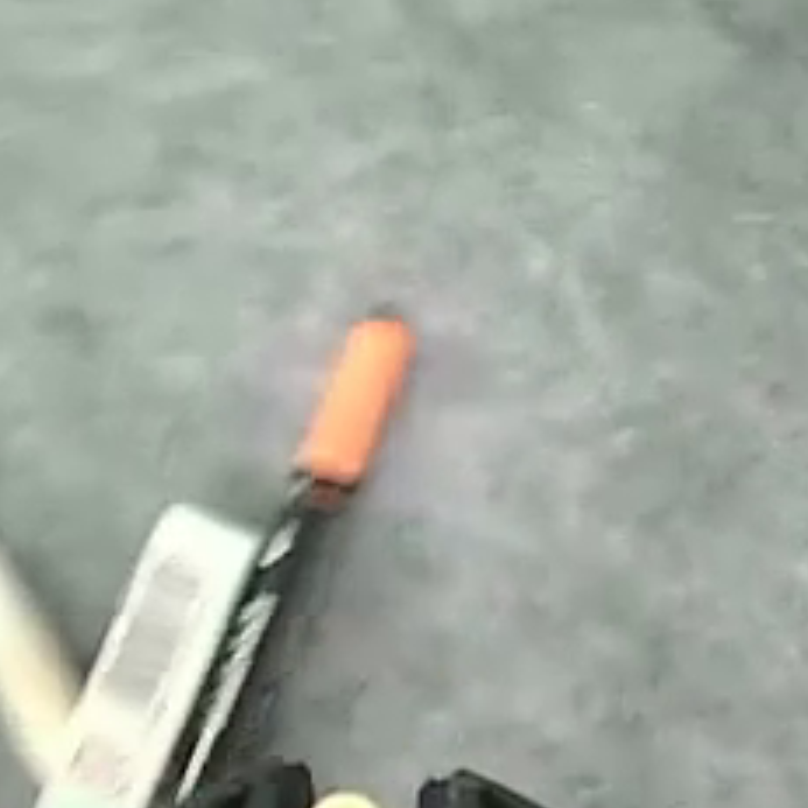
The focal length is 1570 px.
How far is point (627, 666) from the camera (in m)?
0.260
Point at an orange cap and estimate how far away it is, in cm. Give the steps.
Position in the image: (376, 351)
Edge pixels: (324, 477), (392, 316)
Apparent size = √((392 - 324)² + (477 - 316)²) = 175 px
True size ≈ 2.9 cm
Distance = focal length × true size / apparent size = 1570 × 2.9 / 175 = 26.0 cm
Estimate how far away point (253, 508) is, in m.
0.268
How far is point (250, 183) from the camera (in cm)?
26.4
